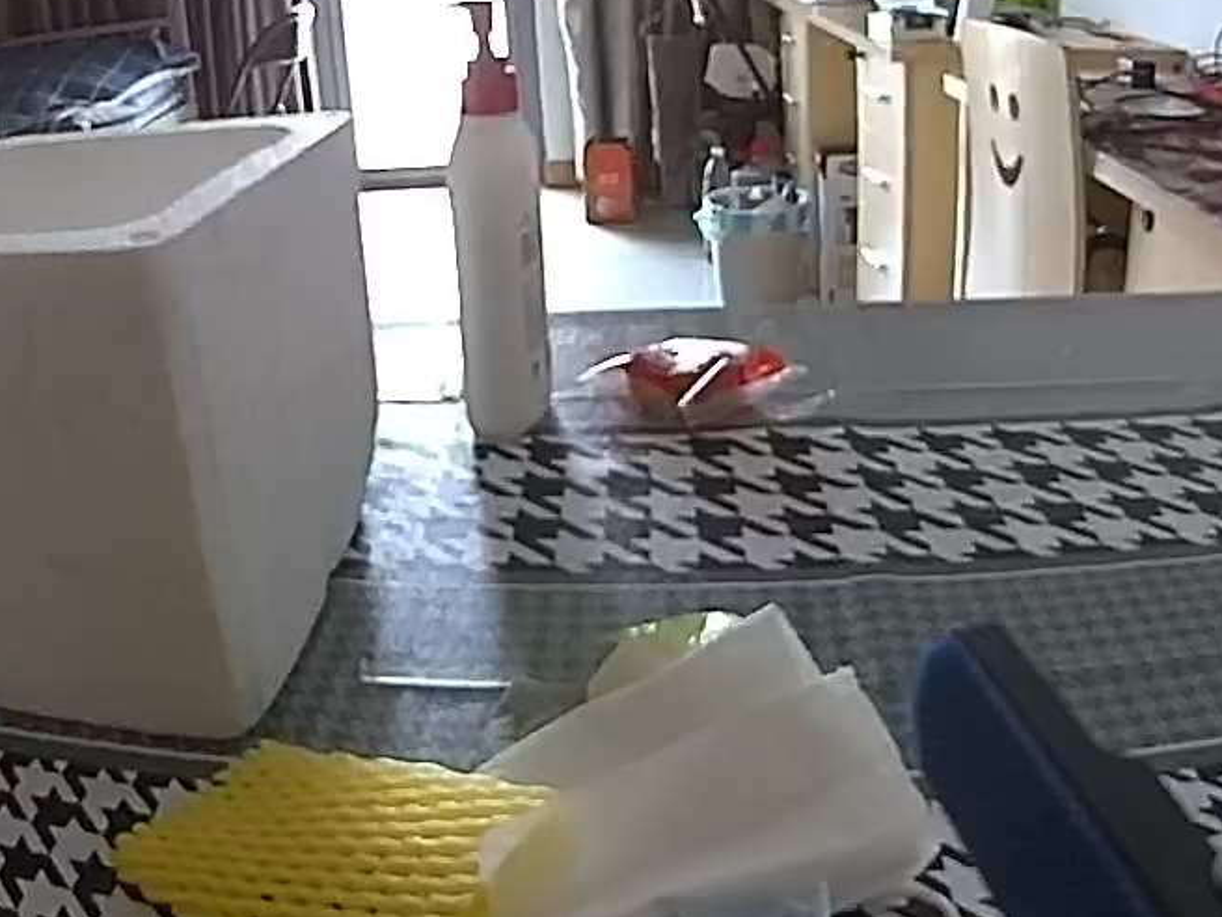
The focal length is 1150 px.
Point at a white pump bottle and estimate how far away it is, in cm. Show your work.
Pixel: (502, 246)
Edge pixels: (483, 1), (510, 438)
Span in pixels = √((510 − 483)² + (438 − 1)²) = 438 px
Actual span ≈ 19.8 cm
Depth = focal length × actual span / span in pixels = 1150 × 19.8 / 438 = 52.0 cm
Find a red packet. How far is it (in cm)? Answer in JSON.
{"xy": [693, 381], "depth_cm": 52.1}
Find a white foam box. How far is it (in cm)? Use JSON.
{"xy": [69, 414], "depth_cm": 29.9}
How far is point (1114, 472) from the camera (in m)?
0.429
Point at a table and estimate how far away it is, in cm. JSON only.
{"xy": [1001, 507], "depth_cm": 41.9}
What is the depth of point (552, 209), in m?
3.757
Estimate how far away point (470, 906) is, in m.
0.216
